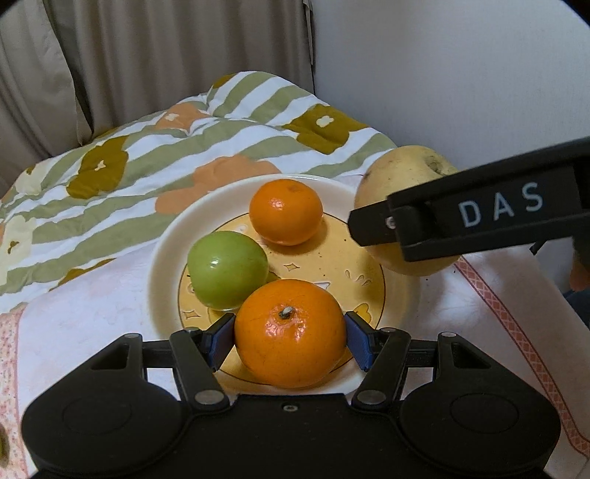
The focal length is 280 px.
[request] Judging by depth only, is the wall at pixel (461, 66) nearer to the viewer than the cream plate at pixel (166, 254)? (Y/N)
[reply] N
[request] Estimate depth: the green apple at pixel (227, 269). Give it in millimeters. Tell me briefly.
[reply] The range from the camera to the green apple at pixel (227, 269) is 166 mm.
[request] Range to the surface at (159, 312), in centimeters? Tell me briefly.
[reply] From the viewpoint of this photo, the surface at (159, 312) is 17.3 cm away.
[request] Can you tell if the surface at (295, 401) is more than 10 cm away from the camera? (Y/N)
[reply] N
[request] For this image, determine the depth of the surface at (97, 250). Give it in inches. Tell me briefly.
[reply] The z-distance from the camera to the surface at (97, 250) is 19.3 in.
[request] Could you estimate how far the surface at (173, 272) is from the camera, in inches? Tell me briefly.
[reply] Relative to the camera, the surface at (173, 272) sits at a depth of 8.2 in.
